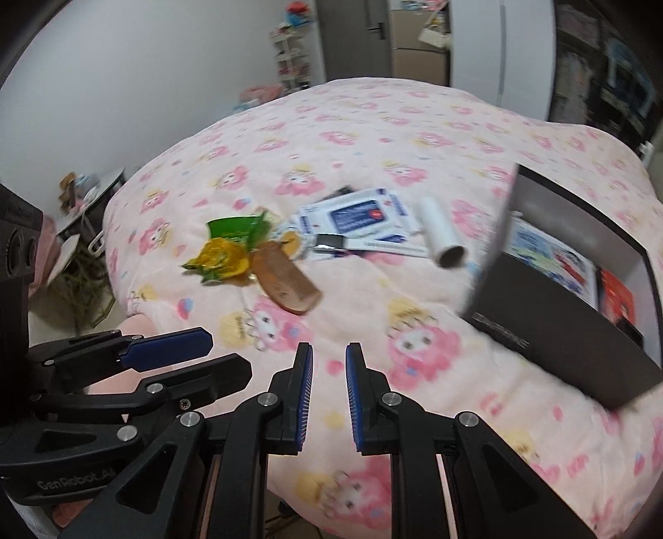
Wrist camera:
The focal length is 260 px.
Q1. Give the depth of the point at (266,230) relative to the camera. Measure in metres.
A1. It's roughly 0.350 metres from the lens.

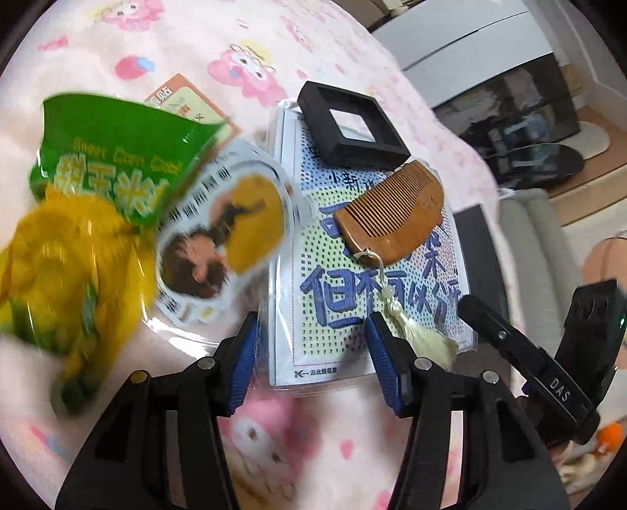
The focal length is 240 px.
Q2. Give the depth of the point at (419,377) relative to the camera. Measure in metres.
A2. It's roughly 0.069 metres from the lens.

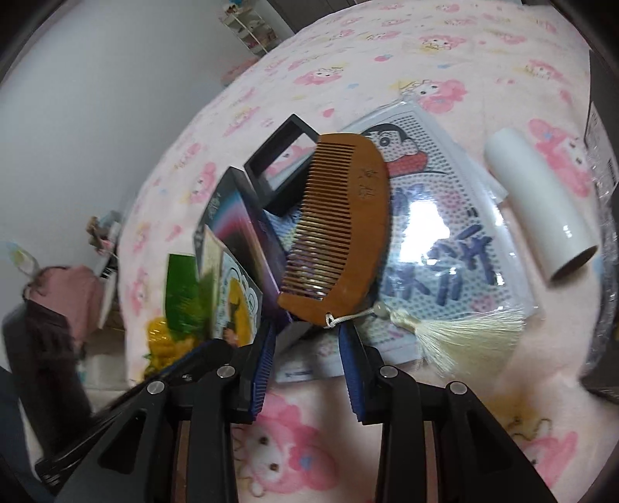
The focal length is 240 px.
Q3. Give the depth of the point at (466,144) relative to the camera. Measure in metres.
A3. It's roughly 0.141 metres from the lens.

